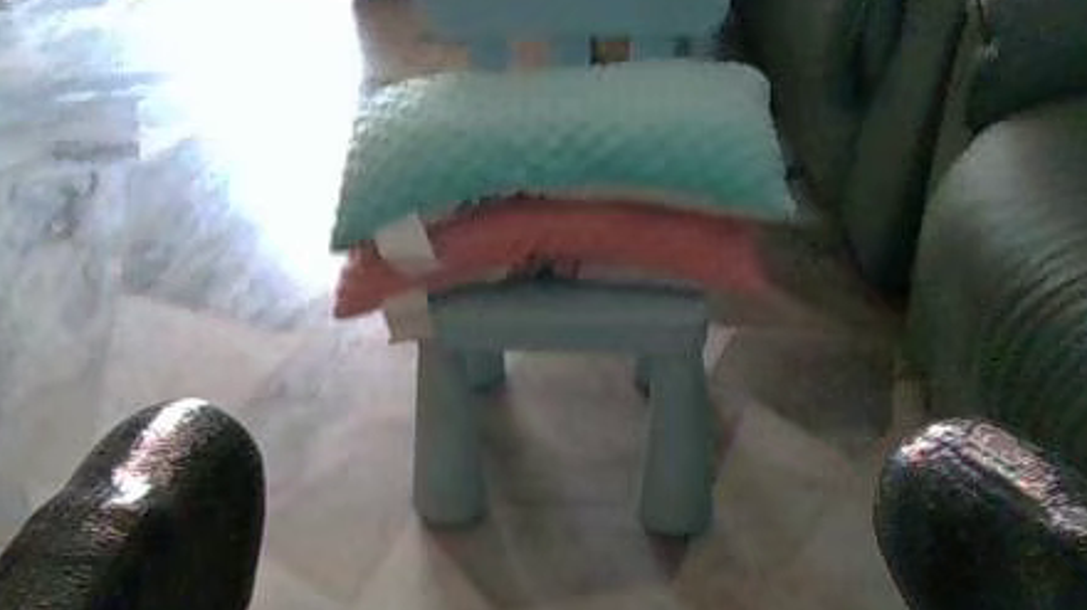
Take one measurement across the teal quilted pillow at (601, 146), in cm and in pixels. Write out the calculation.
True span ≈ 40.4 cm
Endpoints: (346, 164), (772, 135)
Span in pixels = √((772 − 346)² + (164 − 135)²) = 427 px
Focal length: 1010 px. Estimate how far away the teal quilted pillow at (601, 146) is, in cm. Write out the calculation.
Depth = focal length × true span ÷ span in pixels = 1010 × 40.4 ÷ 427 = 95.6 cm
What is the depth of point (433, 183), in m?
0.930
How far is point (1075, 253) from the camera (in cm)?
79.6
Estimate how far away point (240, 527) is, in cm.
9.7
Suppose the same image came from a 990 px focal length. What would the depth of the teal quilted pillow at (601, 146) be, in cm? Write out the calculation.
Depth = focal length × true span ÷ span in pixels = 990 × 40.4 ÷ 427 = 93.7 cm
